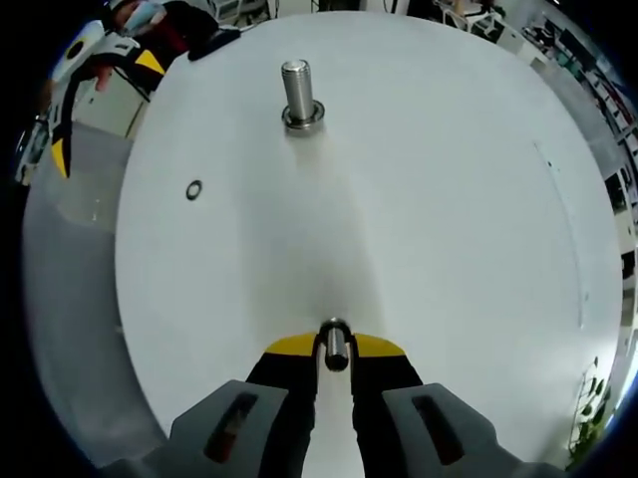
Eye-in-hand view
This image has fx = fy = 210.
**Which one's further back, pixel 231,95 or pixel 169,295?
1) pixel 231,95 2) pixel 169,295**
1) pixel 231,95

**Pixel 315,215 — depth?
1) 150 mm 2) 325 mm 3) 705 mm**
1) 150 mm

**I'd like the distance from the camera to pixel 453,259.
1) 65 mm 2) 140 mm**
2) 140 mm

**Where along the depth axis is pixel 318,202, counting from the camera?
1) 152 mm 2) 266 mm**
1) 152 mm

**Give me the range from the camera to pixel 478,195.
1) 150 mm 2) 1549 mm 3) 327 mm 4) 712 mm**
1) 150 mm

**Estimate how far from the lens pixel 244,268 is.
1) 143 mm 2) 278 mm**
1) 143 mm

